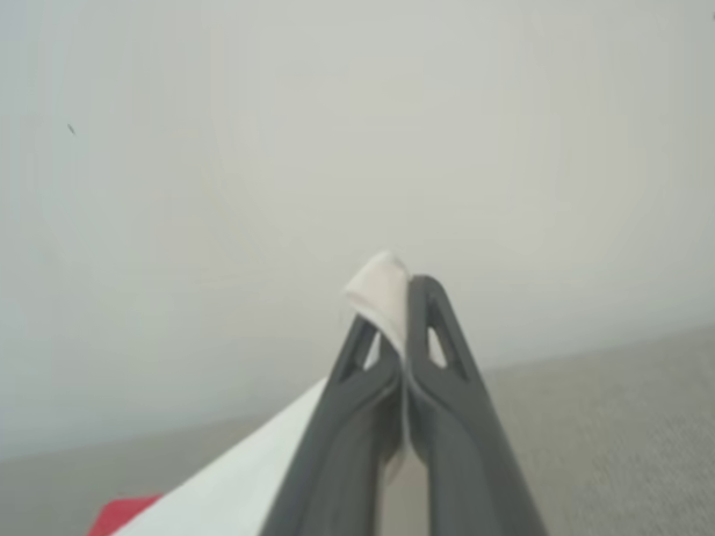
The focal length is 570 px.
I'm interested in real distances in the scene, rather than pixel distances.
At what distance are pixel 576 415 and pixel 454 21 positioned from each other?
34.8 centimetres

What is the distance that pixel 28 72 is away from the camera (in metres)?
0.56

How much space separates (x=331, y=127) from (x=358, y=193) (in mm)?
66

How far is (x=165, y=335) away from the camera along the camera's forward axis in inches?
25.11

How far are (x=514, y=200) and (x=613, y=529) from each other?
0.35 m

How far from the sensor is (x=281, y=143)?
21.54 inches

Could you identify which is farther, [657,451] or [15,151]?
[15,151]

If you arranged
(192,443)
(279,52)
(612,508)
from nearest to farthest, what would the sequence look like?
(612,508), (192,443), (279,52)

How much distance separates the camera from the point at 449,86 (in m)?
0.51

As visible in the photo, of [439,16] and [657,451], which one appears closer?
[657,451]

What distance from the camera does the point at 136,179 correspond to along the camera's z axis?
0.58 m

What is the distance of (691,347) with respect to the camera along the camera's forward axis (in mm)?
338

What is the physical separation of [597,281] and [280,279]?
0.32m

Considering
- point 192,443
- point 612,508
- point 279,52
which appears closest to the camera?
point 612,508

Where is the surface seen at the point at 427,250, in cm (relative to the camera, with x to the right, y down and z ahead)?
(7.1, -1.8, 56.3)

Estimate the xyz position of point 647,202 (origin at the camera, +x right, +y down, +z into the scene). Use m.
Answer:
(0.275, -0.063, 0.515)

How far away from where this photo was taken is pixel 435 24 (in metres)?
0.49

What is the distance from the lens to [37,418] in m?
0.69

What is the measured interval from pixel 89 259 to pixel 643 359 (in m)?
0.53

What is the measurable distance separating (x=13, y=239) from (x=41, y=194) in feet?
0.20

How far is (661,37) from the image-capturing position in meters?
0.46

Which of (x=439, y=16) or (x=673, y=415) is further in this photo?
(x=439, y=16)

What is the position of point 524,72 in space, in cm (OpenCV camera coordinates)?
(14.7, -17.3, 49.2)
